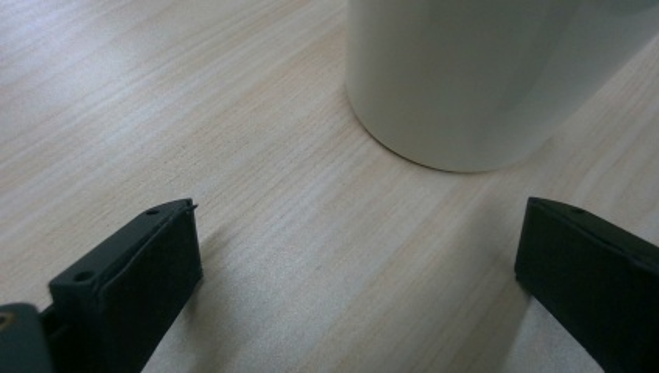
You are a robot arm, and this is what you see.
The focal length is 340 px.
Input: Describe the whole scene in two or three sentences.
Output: The lower part of a pale, rounded, cup-like container stands on a light wood-grain surface near the top right. Two dark gripper fingers reach in from the lower left and lower right, with bare surface between them.
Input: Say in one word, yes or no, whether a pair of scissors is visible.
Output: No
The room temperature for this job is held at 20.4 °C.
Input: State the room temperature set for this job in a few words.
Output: 20.4 °C
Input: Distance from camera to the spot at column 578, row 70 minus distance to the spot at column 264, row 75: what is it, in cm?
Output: About -6.0 cm.
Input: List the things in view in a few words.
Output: Pale rounded container, wood-grain surface, dark gripper fingers
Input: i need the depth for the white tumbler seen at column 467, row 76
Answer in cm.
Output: The camera is 7.9 cm from the white tumbler seen at column 467, row 76.
